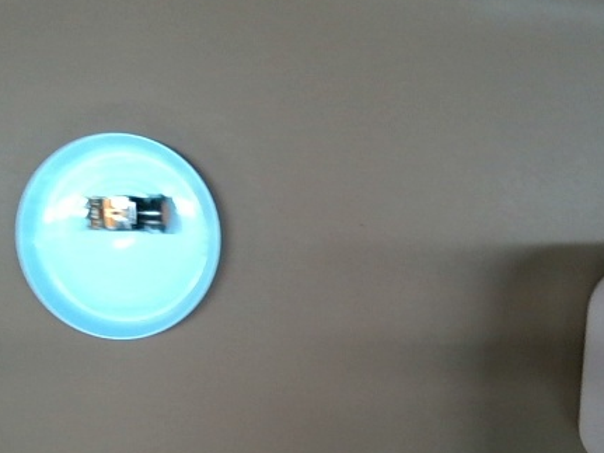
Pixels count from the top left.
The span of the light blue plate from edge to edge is 19 cm.
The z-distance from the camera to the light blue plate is 51 cm.
